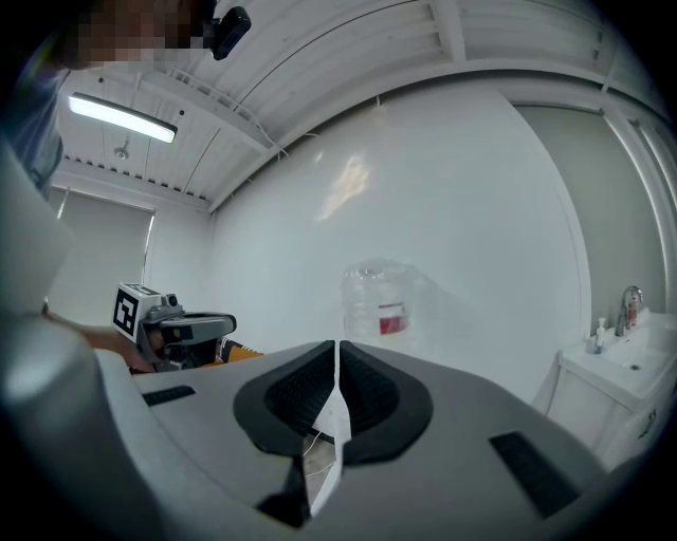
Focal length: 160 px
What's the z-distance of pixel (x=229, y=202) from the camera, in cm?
Estimated at 194.2 centimeters.
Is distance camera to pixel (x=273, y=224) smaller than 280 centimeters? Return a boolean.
true
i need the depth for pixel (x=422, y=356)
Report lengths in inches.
23.8 inches, roughly.
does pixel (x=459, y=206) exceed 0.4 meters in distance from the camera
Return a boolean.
true
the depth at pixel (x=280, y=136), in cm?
I'd estimate 116.0 centimeters.
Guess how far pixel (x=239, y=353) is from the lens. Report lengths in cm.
Around 113.6 centimeters.
